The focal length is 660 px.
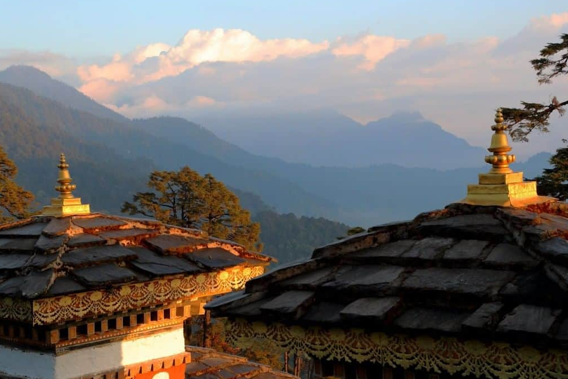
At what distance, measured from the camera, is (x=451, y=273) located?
13.6ft

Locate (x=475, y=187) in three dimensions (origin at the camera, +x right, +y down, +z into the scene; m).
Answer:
(1.42, -0.01, 4.90)

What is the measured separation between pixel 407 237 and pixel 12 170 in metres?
20.6

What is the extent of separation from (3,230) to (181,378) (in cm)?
282

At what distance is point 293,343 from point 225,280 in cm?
383

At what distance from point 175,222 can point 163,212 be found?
0.98m

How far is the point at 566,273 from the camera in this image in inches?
146

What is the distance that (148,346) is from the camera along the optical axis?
771cm

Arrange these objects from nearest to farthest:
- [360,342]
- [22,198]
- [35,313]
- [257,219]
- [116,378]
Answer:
[360,342] < [35,313] < [116,378] < [22,198] < [257,219]

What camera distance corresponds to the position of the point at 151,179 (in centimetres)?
2662

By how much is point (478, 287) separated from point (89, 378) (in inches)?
189

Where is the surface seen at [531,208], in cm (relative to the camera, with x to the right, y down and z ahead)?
(185, 14, 494)

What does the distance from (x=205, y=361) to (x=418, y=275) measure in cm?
769

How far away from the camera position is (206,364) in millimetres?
11009

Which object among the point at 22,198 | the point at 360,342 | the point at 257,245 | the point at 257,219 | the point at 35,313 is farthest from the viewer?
the point at 257,219

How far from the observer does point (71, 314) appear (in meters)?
6.46

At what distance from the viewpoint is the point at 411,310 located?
4.02m

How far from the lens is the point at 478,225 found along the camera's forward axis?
453 cm

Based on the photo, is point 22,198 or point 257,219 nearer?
point 22,198

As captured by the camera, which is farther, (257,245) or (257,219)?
(257,219)

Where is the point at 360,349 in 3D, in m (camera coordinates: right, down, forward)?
(0.47, 0.99, 4.09)

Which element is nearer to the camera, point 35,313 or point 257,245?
point 35,313

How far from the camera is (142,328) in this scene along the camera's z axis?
7.59 meters
